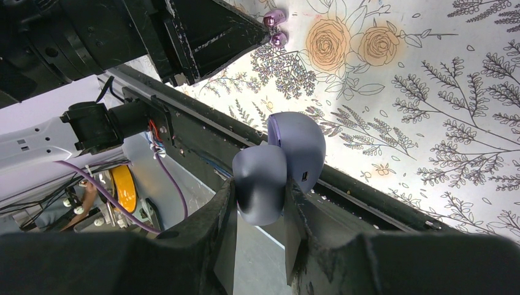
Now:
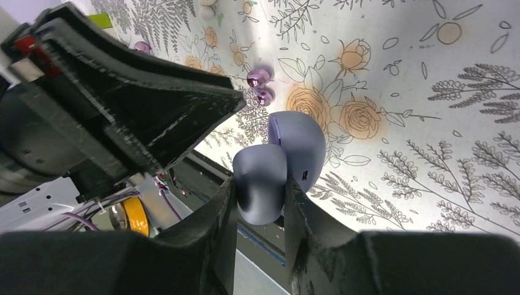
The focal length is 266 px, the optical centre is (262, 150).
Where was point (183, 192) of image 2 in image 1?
[181, 151]
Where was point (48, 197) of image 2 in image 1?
[47, 139]
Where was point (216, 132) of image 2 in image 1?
[228, 79]
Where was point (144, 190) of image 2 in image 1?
[136, 157]
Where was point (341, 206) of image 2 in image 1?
[349, 140]
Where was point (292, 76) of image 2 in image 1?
[316, 8]
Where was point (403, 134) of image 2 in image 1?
[419, 56]
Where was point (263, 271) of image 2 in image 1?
[259, 226]
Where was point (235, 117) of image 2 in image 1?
[251, 59]
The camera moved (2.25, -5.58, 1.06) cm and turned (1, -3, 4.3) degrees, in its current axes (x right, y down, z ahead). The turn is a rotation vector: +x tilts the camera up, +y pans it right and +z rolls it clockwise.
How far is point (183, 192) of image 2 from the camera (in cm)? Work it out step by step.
In image 1: (181, 151)
Lens distortion: small
Without the rotation = (181, 151) rotated by (-1, 3, -4.3) degrees = (196, 161)
Parallax in y = 161 - 192 = -31 px
Pixels from centre = 161 - 150 = 11 px
Depth = (focal length · move down - pixels from centre · move ahead) / parallax = (266 · (-5.58) - 11 · 1.06) / (-31) = (-1484.28 - 11.66) / (-31) = -1495.94 / (-31) = 48.3 cm
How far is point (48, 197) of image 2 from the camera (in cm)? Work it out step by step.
In image 1: (47, 139)
Lens distortion: small
Without the rotation = (47, 139) rotated by (-1, 3, -4.3) degrees = (69, 159)
Parallax in y = 159 - 197 = -38 px
Pixels from centre = 159 - 150 = 9 px
Depth = (focal length · move down - pixels from centre · move ahead) / parallax = (266 · (-5.58) - 9 · 1.06) / (-38) = (-1484.28 - 9.54) / (-38) = -1493.82 / (-38) = 39.3 cm
